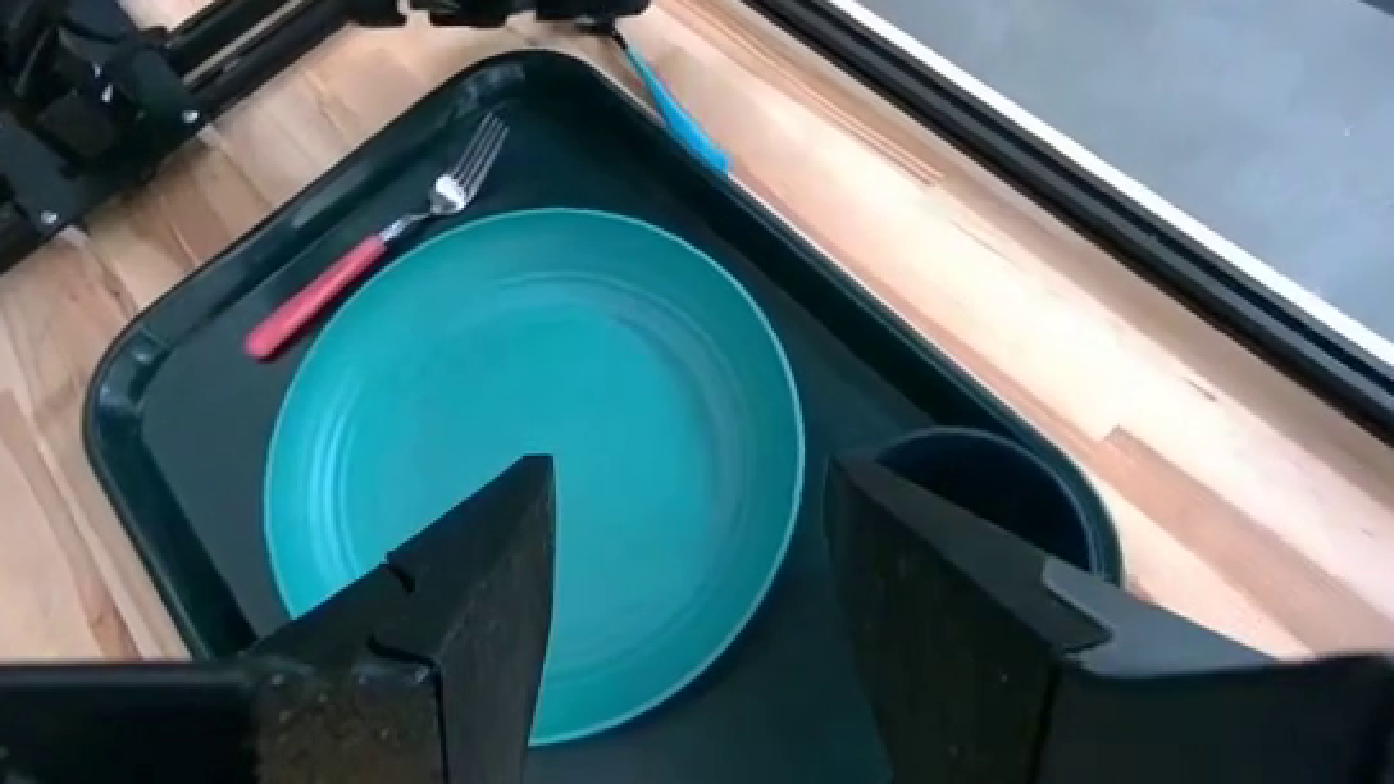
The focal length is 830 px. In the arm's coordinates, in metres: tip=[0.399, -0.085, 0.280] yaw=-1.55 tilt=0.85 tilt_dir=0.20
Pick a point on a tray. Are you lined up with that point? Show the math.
Tray: at (762, 736)
Where the gripper would land, going straight down: (769, 682)
Offset right in the image ≈ -0.005 m
Offset up in the image ≈ -0.021 m
Image right, in the arm's axes = (cos(yaw), sin(yaw)) = (cos(-1.55), sin(-1.55)) = (0.021, -1.000)
Image up, in the arm's axes = (-sin(yaw), cos(yaw)) = (1.000, 0.021)
Move = offset right × image right + offset up × image up = -0.005 × (0.021, -1.000) + (-0.021) × (1.000, 0.021) = (-0.021, 0.005) m
New position = tip + move = (0.399, -0.085) + (-0.021, 0.005) = (0.378, -0.080) m
Distance to move = √((-0.021)² + 0.005²) = 0.022 m
Lined up (within 0.02 m)? 0.022 ≥ 0.02, so no
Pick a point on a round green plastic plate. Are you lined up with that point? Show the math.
Round green plastic plate: at (557, 339)
Where the gripper would land, going straight down: (769, 682)
Offset right in the image ≈ -0.098 m
Offset up in the image ≈ 0.168 m
Image right, in the arm's axes = (cos(yaw), sin(yaw)) = (cos(-1.55), sin(-1.55)) = (0.021, -1.000)
Image up, in the arm's axes = (-sin(yaw), cos(yaw)) = (1.000, 0.021)
Move = offset right × image right + offset up × image up = -0.098 × (0.021, -1.000) + 0.168 × (1.000, 0.021) = (0.166, 0.102) m
New position = tip + move = (0.399, -0.085) + (0.166, 0.102) = (0.565, 0.017) m
Distance to move = √(0.166² + 0.102²) = 0.195 m
Lined up (within 0.02 m)? 0.195 ≥ 0.02, so no
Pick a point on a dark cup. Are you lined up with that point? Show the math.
Dark cup: at (972, 467)
Where the gripper would land, going straight down: (769, 682)
Offset right in the image ≈ 0.082 m
Offset up in the image ≈ 0.068 m
Image right, in the arm's axes = (cos(yaw), sin(yaw)) = (cos(-1.55), sin(-1.55)) = (0.021, -1.000)
Image up, in the arm's axes = (-sin(yaw), cos(yaw)) = (1.000, 0.021)
Move = offset right × image right + offset up × image up = 0.082 × (0.021, -1.000) + 0.068 × (1.000, 0.021) = (0.070, -0.081) m
New position = tip + move = (0.399, -0.085) + (0.070, -0.081) = (0.469, -0.166) m
Distance to move = √(0.070² + (-0.081)²) = 0.107 m
Lined up (within 0.02 m)? 0.107 ≥ 0.02, so no
